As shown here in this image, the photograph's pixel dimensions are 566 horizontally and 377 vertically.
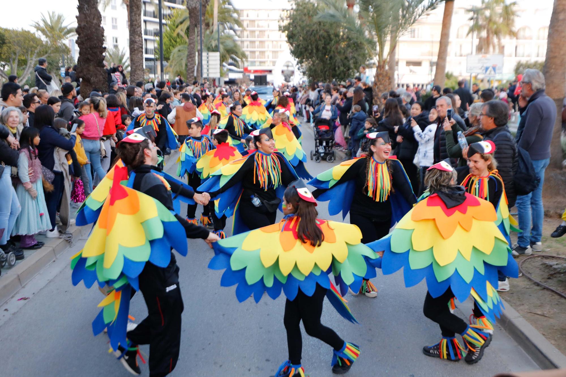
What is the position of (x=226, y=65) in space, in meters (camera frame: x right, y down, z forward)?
(-6.41, -14.07, 60.41)

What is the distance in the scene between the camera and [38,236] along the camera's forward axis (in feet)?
25.0

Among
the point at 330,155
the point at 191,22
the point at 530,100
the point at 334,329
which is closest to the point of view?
the point at 334,329

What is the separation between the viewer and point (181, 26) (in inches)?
1949

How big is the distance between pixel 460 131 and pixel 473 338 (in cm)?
259

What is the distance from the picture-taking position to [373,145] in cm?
523

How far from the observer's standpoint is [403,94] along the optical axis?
12.3 m

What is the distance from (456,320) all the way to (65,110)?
823cm

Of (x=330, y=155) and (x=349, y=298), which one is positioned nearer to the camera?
(x=349, y=298)

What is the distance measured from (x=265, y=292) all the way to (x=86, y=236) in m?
3.64

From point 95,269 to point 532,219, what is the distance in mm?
5663

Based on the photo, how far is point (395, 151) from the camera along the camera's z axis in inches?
357

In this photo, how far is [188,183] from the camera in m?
8.52

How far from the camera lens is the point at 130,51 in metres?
21.2

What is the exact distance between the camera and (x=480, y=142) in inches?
187

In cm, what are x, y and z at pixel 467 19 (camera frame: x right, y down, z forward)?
(2587, -2371, 7444)

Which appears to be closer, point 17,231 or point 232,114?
point 17,231

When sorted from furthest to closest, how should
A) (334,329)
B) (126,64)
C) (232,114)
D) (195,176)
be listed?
(126,64) > (232,114) > (195,176) > (334,329)

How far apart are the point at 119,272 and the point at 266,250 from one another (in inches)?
40.0

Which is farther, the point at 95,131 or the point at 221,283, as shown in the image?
the point at 95,131

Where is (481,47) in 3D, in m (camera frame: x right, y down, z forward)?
(24.12, -17.10, 64.25)

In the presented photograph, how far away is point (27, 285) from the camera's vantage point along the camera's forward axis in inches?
243

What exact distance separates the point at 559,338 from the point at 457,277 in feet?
4.58
